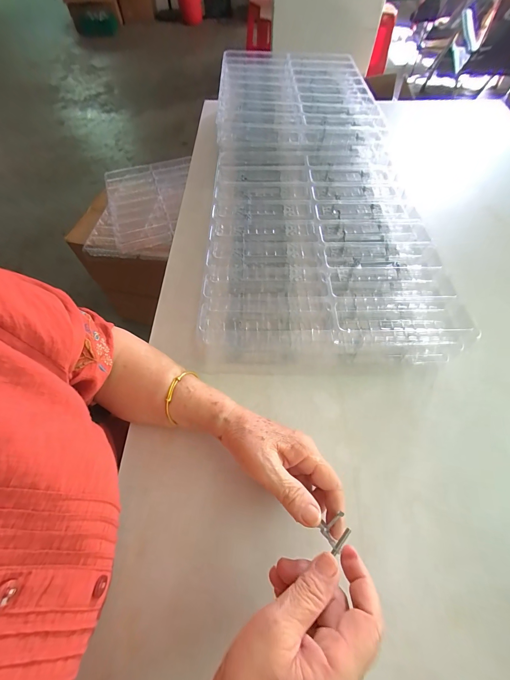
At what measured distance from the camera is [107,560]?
0.21 m

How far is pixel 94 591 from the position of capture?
197mm

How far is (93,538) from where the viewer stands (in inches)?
7.78

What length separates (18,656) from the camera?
15.6cm

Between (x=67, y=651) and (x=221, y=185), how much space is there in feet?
1.94

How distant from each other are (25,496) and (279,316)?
0.989 ft

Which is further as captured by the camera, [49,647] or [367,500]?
[367,500]

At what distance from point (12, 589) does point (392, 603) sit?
0.32m

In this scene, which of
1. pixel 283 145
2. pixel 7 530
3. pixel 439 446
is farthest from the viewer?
pixel 283 145

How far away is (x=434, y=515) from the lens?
0.31 meters

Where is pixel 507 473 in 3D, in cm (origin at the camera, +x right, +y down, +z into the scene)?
(30.5, 16.1, 33.2)

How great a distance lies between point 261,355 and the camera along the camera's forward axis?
15.43 inches

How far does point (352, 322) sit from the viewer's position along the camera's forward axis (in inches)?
14.54

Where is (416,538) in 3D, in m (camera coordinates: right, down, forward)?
(0.177, 0.218, 0.302)

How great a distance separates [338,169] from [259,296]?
0.33m

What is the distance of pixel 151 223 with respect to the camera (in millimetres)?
899

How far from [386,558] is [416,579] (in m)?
0.03

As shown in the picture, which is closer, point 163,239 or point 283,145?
point 283,145

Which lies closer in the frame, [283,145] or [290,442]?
[290,442]

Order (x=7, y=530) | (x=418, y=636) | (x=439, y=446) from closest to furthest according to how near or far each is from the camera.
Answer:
(x=7, y=530), (x=418, y=636), (x=439, y=446)

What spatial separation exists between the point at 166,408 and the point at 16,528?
0.16 meters

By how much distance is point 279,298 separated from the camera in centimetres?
39.4

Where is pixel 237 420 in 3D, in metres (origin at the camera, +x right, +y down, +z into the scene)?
(-0.019, 0.085, 0.291)
